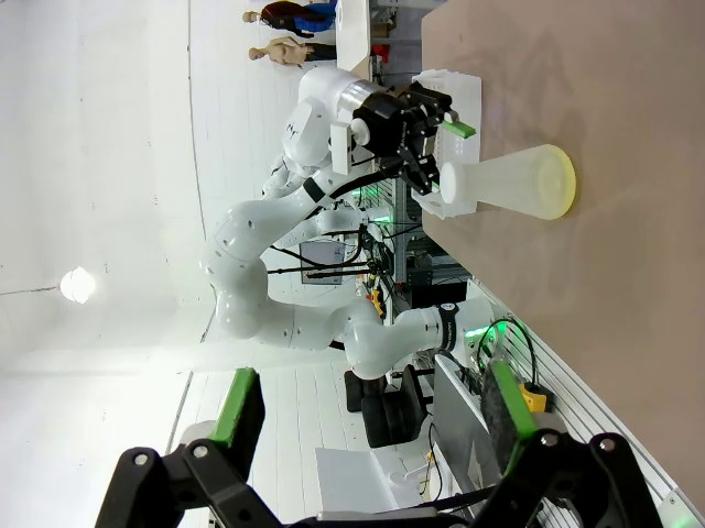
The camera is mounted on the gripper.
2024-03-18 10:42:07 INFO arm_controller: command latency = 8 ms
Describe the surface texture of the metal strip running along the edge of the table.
It has long, parallel grooves running along its length.
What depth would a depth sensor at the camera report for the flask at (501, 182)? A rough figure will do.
0.5 m
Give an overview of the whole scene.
The photo is turned on its side and shows a bright room with white walls, a jointed white robot arm and a brown tabletop. A translucent container with a yellowish end and a white basket are near the arm's gripper, while black gripper fingers with green pads show at the edge of the view. Two people, office chairs and cables are in the background.
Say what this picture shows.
A sideways view of a robotics workspace shows a white robot arm with a black gripper beside a brown tabletop, where a translucent container and a white basket sit.
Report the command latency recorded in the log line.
The recorded command latency is 8 ms.
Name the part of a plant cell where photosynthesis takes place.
Photosynthesis takes place in the chloroplasts.
